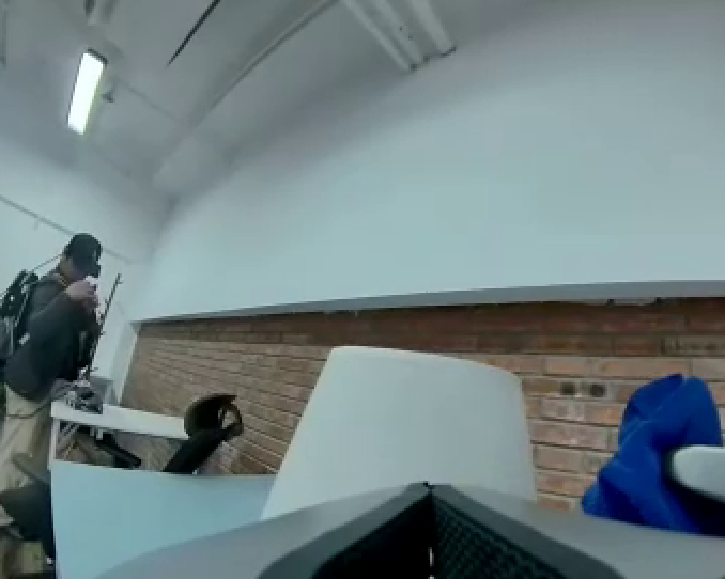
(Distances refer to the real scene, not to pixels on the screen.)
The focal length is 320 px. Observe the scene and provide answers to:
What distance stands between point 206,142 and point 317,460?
3.643m

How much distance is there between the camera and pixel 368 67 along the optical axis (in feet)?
6.549

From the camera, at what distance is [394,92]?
1.587 m

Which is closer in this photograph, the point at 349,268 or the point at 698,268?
the point at 698,268

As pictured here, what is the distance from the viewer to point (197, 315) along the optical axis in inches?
84.53

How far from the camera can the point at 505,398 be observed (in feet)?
0.565

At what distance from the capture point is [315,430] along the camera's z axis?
193 mm

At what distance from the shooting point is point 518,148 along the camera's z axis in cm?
92.1

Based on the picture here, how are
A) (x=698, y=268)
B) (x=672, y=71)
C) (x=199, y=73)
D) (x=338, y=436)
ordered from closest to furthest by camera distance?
(x=338, y=436)
(x=698, y=268)
(x=672, y=71)
(x=199, y=73)

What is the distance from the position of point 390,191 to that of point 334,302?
47.5 centimetres

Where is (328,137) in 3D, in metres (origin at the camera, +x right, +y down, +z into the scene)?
(-0.214, -0.874, 1.827)

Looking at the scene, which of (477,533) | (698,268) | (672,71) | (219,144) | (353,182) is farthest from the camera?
(219,144)

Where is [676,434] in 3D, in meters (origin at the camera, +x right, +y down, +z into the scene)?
(0.161, 0.074, 0.108)

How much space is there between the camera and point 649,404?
13.9 cm

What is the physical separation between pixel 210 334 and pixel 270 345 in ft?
2.613

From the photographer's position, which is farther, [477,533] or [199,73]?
[199,73]

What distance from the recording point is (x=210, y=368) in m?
1.964

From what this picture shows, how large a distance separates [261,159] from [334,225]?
1.455 m

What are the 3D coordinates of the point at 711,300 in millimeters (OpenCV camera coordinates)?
(839, 2, 513)

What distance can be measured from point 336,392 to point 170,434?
1.731 meters

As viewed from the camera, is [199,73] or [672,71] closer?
[672,71]

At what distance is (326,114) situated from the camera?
79.67 inches

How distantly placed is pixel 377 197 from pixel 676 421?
1.244 m
